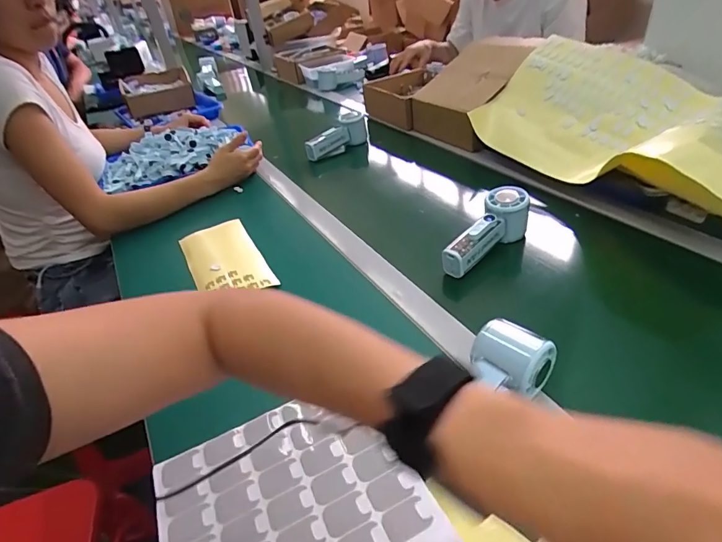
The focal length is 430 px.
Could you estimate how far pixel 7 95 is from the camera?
0.701 m

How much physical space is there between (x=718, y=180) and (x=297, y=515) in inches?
20.67

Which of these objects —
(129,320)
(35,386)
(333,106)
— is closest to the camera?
(35,386)

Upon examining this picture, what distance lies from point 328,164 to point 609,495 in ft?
2.693

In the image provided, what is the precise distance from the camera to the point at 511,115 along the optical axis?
0.766m

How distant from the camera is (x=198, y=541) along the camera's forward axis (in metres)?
0.327

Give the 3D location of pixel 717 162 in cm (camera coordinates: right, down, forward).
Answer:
(38.2, -11.7, 46.2)

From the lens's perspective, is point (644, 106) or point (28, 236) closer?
point (644, 106)

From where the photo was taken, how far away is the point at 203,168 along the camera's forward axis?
2.716 ft

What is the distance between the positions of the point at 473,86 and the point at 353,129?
0.870 ft

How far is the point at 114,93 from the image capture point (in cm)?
150.0

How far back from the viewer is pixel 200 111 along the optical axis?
3.903 ft

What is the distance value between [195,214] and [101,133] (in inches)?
18.12

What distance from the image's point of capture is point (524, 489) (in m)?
0.185

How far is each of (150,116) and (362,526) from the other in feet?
4.040

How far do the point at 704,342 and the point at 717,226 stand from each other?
0.504ft

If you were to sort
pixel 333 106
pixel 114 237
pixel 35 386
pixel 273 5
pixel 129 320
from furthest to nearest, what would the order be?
pixel 273 5 > pixel 333 106 > pixel 114 237 > pixel 129 320 > pixel 35 386

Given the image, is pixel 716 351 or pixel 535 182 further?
pixel 535 182

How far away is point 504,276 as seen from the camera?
2.012 feet

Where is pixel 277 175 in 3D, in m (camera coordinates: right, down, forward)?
(-0.171, -0.194, 0.879)

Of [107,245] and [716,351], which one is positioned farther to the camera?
[107,245]

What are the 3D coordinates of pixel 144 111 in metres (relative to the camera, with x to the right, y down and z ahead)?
(-0.616, -0.455, 1.227)

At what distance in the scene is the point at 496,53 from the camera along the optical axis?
2.815 ft
